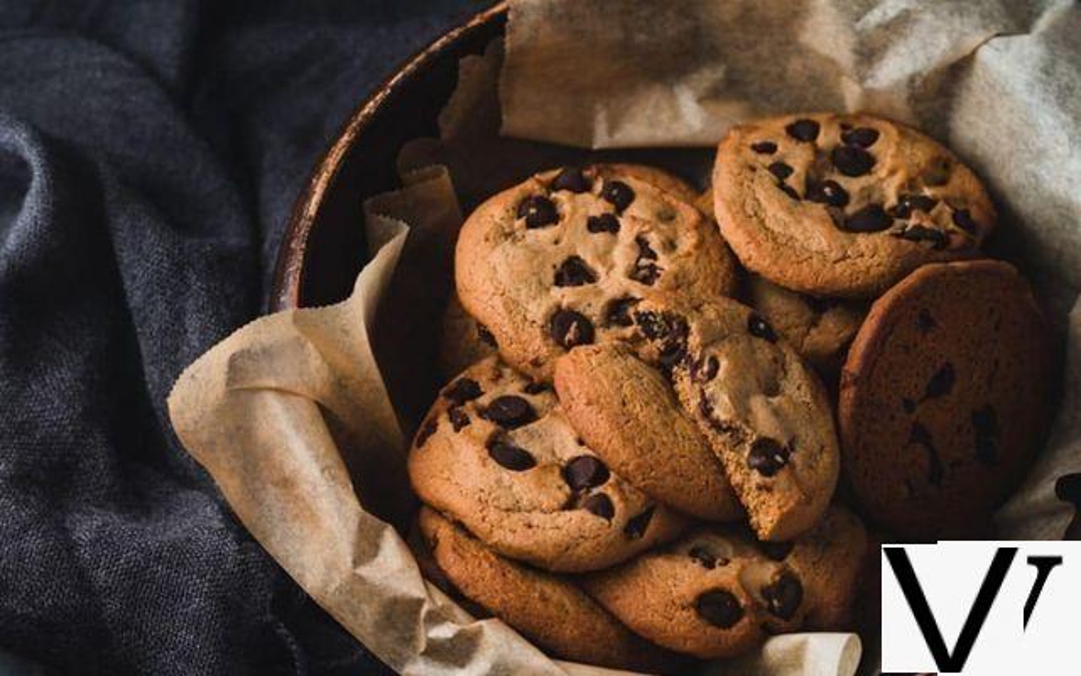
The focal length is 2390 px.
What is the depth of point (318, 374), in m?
0.534
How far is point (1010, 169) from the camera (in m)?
0.569
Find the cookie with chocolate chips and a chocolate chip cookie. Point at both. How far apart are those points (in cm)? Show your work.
Cookie with chocolate chips: at (845, 201), depth: about 56.0 cm
Chocolate chip cookie: at (732, 587), depth: about 52.1 cm
Offset in the image plane: about 9.1 cm
Depth offset = 56.0 - 52.1 = 3.9 cm
Total distance = sqrt(offset in the image plane^2 + depth offset^2) = sqrt(9.1^2 + 3.9^2) = 9.9 cm
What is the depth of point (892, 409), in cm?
54.0
